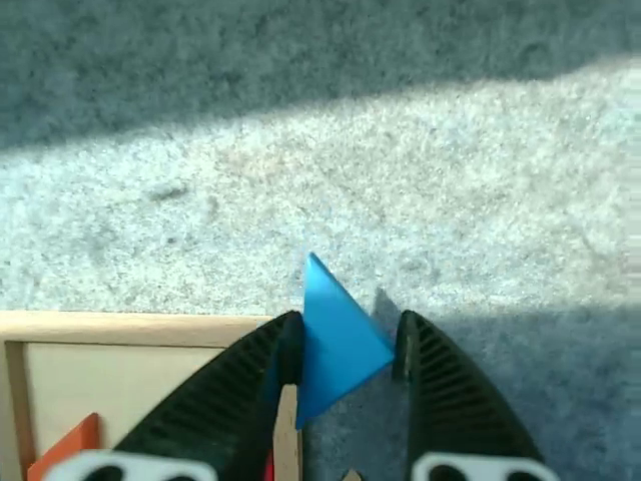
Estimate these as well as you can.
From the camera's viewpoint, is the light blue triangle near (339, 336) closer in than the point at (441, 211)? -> yes
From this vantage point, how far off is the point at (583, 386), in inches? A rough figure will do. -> approx. 6 in
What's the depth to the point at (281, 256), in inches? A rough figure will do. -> approx. 6 in
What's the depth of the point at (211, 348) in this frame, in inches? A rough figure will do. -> approx. 7 in
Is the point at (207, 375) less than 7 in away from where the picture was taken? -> yes
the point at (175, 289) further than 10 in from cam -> no
